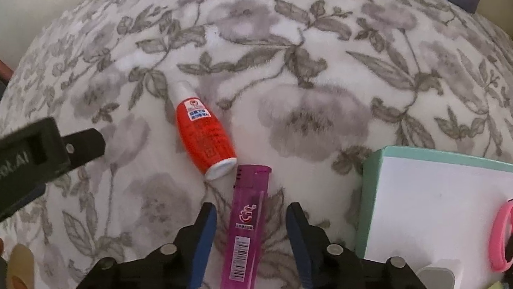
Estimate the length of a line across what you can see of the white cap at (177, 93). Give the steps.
True size ≈ 1.9 cm
Endpoints: (169, 98), (192, 86)
Size in the image = √((192 − 169)² + (98 − 86)²) = 26 px
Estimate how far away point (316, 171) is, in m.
0.13
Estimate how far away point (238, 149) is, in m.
0.14
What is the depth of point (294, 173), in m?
0.13
